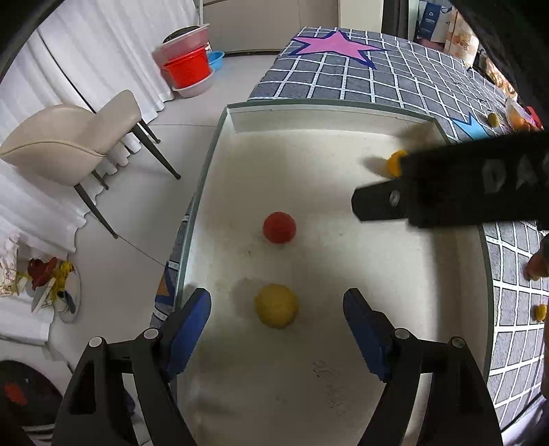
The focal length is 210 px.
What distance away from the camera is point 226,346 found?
0.125 m

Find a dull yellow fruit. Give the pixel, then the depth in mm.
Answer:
(276,305), 110 mm

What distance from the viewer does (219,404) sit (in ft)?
0.355

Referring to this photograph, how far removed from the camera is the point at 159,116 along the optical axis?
3.832 feet

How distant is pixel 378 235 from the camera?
5.49 inches

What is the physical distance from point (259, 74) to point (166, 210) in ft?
3.751

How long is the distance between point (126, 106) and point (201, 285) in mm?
883

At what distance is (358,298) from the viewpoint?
96 mm

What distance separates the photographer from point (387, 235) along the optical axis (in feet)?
0.454

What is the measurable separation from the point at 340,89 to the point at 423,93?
13.9 cm

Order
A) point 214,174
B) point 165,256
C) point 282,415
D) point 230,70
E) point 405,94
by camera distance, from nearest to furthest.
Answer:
point 282,415 < point 214,174 < point 405,94 < point 165,256 < point 230,70

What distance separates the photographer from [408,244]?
13.4 centimetres

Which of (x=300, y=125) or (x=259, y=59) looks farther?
(x=259, y=59)

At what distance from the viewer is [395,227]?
0.139 metres

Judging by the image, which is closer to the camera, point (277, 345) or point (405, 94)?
point (277, 345)

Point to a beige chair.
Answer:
(69,144)

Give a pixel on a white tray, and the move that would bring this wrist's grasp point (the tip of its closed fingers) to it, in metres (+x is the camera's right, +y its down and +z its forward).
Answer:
[202,192], offset (-0.050, -0.063, 0.006)

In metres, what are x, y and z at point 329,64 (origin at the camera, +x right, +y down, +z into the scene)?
(0.084, -0.265, 0.244)

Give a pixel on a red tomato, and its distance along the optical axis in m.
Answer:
(279,227), 0.132 m

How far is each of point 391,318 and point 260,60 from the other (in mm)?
1883

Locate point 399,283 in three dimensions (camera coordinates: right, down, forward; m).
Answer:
(0.085, 0.034, 0.125)
